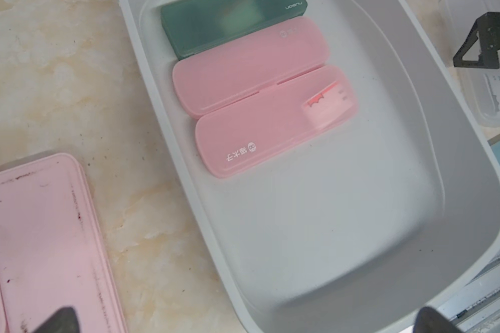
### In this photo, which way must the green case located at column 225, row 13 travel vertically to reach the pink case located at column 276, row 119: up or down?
down

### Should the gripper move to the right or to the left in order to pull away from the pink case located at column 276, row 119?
left

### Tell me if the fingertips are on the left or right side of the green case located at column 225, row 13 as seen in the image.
right

